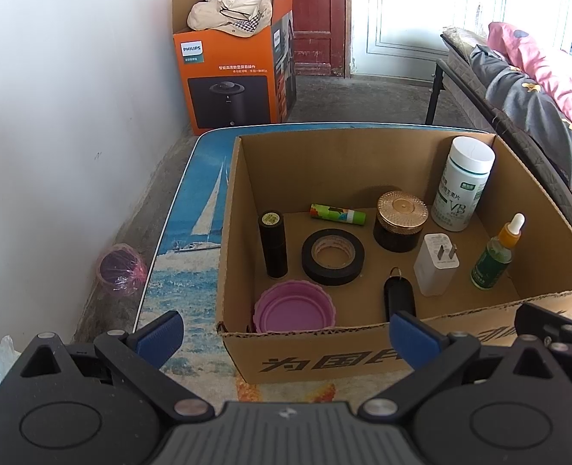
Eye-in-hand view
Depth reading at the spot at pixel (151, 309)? Around 31.7 centimetres.
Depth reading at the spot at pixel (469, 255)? Around 34.0 centimetres.
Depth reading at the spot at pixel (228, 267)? Around 20.8 centimetres.
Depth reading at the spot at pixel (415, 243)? Around 34.4 centimetres.
